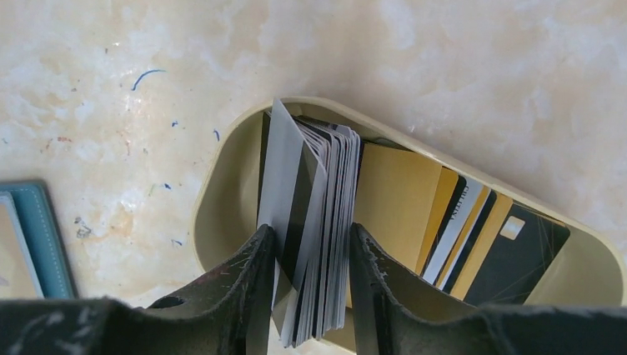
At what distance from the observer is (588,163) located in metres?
0.178

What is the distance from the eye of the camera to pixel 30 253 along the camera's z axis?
21.2cm

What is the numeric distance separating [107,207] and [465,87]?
0.676 feet

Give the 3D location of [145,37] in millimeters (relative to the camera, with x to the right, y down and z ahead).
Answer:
(-85, -71, 184)

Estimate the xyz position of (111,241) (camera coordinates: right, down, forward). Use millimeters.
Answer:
(-120, 38, 215)

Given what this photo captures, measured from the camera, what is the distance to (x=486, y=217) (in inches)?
6.71

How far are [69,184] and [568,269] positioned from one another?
272 millimetres

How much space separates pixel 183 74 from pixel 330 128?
0.092 metres

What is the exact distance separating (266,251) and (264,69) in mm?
107

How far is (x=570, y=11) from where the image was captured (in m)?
0.163

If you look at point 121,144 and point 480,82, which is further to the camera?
point 121,144

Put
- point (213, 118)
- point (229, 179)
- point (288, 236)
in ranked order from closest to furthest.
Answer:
point (288, 236)
point (229, 179)
point (213, 118)

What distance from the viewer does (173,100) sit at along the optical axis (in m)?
0.191

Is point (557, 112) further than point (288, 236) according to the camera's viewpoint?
Yes

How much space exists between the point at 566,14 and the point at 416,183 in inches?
4.14

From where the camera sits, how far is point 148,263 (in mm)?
217

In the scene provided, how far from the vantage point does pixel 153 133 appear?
0.644ft

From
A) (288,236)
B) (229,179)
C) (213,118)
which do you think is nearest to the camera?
(288,236)

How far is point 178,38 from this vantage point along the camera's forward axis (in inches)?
7.19

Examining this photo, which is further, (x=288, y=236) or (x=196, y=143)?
(x=196, y=143)

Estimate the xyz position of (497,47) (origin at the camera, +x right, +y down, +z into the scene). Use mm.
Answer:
(88, -62, 169)

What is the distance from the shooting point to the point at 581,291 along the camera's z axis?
167 mm

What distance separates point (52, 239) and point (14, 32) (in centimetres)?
11.3
